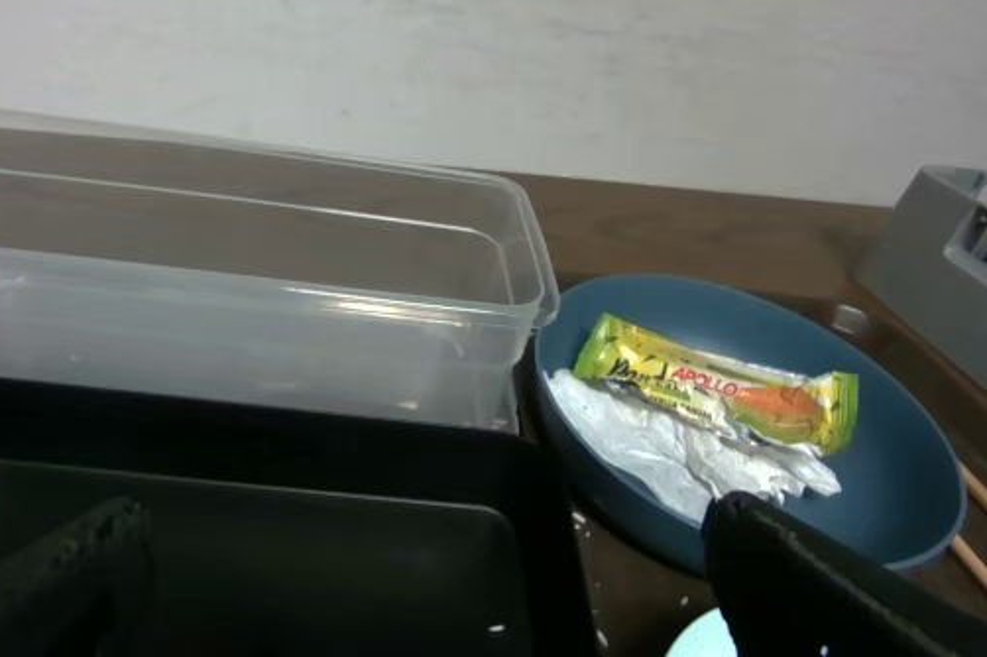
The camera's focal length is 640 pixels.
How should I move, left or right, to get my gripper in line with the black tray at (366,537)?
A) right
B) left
B
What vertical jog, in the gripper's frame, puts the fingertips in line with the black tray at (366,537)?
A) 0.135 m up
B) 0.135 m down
B
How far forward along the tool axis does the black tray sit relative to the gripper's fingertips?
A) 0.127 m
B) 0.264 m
A
